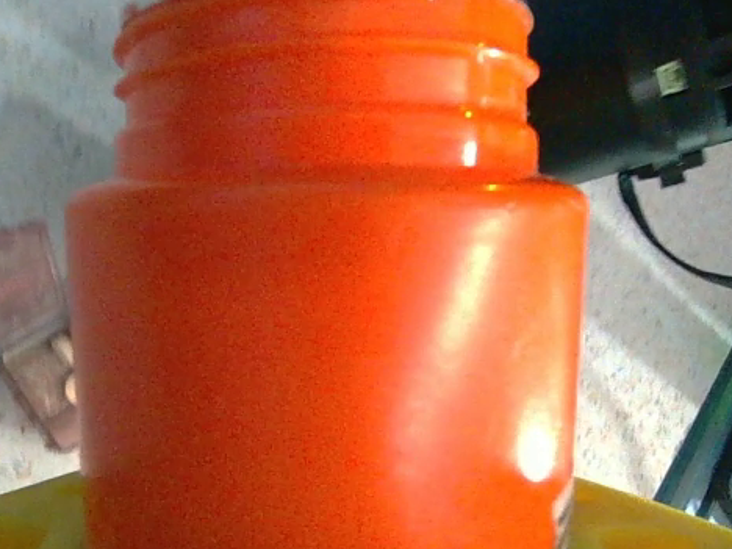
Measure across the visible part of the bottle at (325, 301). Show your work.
True size ≈ 4.8 cm
Endpoints: (72, 301), (582, 301)
Size in the image = 582 - 72 = 510 px
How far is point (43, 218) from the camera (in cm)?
22.7
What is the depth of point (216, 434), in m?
0.050
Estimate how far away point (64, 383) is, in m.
0.197
